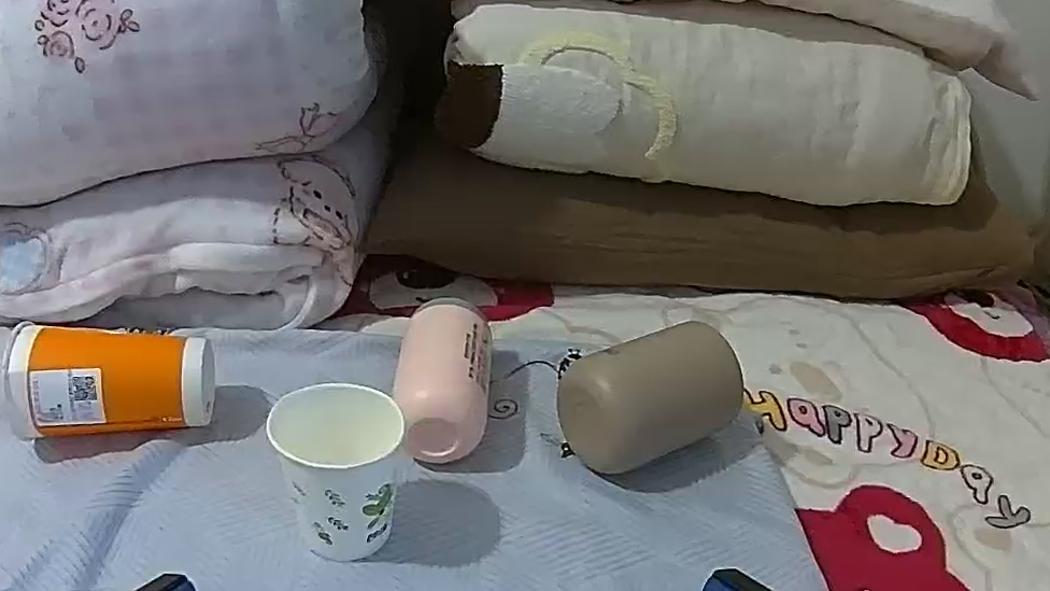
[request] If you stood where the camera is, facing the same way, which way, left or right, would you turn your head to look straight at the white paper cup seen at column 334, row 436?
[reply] left
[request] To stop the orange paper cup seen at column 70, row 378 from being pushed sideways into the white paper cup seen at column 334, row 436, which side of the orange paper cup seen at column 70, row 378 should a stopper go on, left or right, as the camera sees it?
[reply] right
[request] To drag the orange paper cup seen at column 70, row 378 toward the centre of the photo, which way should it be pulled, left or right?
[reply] right
